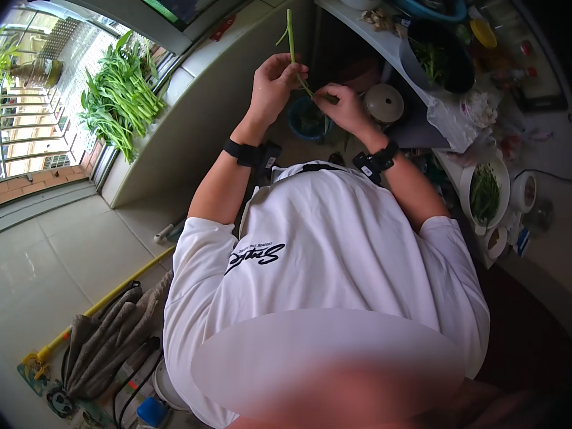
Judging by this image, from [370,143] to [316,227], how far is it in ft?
0.66

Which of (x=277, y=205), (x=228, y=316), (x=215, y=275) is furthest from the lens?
(x=277, y=205)

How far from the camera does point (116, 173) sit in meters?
0.52

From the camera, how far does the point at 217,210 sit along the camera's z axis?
0.35m

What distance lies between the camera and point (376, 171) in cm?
40.1

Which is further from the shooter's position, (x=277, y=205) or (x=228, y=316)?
(x=277, y=205)

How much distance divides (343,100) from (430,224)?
26.3 centimetres

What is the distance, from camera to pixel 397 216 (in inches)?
11.16

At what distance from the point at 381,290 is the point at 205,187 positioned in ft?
0.98

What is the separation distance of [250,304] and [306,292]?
58 mm

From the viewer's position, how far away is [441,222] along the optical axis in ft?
1.02

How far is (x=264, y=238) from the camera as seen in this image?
27.0cm

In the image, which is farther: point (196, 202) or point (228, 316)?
point (196, 202)

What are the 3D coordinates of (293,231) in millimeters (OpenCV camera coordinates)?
(9, 22, 273)

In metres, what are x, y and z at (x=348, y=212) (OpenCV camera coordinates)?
(0.086, -0.003, 0.295)

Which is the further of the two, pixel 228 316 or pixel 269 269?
pixel 269 269

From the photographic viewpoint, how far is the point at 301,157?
1304 millimetres

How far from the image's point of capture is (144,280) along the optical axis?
492mm

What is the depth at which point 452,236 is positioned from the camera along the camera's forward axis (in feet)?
0.92

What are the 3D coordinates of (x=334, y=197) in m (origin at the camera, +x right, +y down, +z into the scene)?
(0.074, -0.026, 0.327)

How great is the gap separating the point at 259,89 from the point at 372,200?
0.25 m

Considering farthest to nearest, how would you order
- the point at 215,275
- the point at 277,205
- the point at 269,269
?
the point at 277,205, the point at 215,275, the point at 269,269

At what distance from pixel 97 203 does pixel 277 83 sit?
65.7cm
